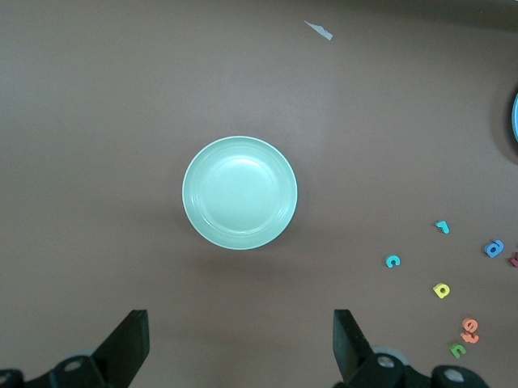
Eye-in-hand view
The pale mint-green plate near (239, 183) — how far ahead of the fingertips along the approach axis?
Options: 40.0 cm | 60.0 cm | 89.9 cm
40.0 cm
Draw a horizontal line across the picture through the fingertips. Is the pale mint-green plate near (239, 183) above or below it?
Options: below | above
above
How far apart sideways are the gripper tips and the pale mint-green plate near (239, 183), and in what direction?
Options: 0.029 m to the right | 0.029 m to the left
0.029 m to the left
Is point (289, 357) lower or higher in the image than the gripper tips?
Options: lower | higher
lower
